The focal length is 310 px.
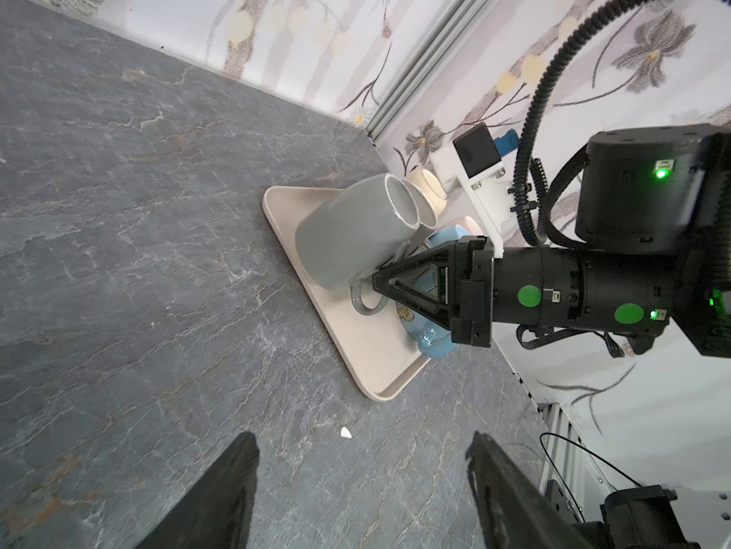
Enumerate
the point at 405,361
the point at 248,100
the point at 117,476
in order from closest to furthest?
the point at 117,476 → the point at 405,361 → the point at 248,100

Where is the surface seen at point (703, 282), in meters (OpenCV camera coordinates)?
(0.196, 0.004, 0.176)

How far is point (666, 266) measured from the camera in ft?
0.608

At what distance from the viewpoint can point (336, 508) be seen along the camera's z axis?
24.5 centimetres

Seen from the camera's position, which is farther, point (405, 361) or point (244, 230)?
point (405, 361)

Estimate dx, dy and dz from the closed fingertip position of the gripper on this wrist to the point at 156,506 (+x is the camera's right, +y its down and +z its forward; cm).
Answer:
(-12.1, 7.5, 8.5)

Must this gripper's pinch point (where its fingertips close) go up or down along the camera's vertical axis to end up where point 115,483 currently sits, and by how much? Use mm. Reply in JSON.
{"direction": "down", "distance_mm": 59}

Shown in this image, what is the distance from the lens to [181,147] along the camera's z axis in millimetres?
328

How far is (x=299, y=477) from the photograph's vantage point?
0.781ft

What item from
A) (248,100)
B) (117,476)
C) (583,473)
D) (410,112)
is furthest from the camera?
(410,112)

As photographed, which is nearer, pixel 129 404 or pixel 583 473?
pixel 129 404

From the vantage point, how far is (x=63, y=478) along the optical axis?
0.530 ft

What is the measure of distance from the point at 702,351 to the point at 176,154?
44.7 cm

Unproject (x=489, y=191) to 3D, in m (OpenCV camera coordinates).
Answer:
(0.096, -0.059, 0.235)

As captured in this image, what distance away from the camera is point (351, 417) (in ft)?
0.973

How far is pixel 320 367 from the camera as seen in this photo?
0.303 m

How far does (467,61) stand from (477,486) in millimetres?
774

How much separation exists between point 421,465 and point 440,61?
73.7 cm

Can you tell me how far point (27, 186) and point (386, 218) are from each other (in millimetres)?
260

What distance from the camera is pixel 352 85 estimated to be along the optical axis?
664 mm

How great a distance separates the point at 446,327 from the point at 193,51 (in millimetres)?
509

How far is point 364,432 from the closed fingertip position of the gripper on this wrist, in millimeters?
225

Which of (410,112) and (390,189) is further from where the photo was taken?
(410,112)

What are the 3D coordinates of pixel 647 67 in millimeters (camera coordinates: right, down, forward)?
(466, -320, 499)

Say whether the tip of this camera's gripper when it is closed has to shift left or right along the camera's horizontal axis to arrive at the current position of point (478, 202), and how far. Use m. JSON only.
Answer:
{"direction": "right", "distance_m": 0.085}

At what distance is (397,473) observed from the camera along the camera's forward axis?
30.1 centimetres

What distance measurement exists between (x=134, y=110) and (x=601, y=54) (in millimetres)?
714
